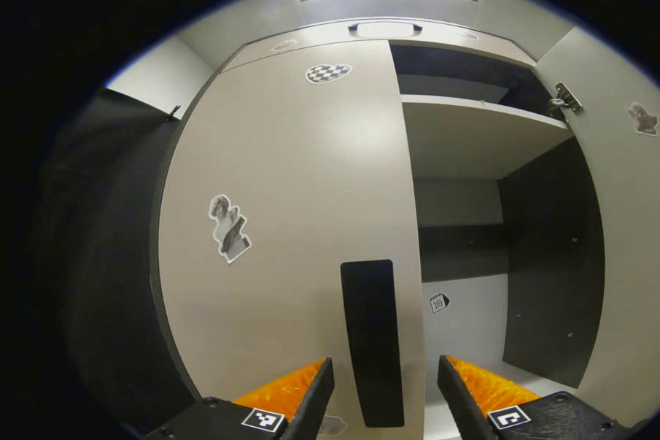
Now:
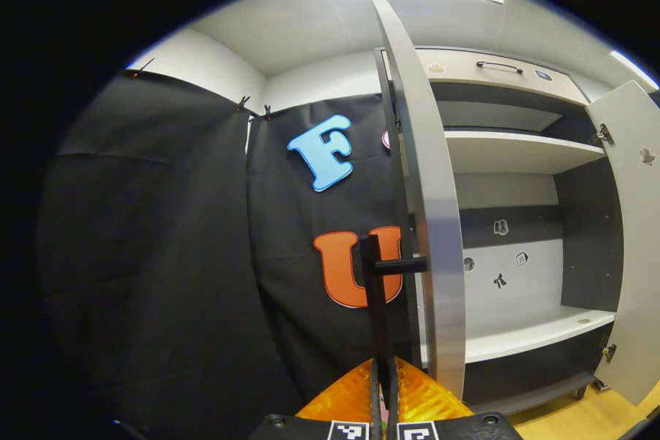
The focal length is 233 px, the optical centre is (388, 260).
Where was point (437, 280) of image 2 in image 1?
moved
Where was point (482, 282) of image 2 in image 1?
hidden
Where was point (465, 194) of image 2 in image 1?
hidden
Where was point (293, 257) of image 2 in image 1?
hidden
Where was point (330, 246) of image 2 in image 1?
hidden
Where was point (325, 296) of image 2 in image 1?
hidden
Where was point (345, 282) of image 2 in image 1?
hidden
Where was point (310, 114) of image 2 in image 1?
hidden
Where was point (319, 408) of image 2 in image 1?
on the gripper
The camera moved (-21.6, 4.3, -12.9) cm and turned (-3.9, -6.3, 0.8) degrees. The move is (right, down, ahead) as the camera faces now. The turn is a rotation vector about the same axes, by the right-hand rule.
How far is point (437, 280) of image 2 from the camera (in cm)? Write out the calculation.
Same point in image 1: it moved, so can't triangulate
Depth by eye ≈ 11.3 cm
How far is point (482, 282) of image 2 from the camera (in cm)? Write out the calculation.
Same point in image 1: hidden, so can't triangulate
Depth by eye ≈ 57.4 cm
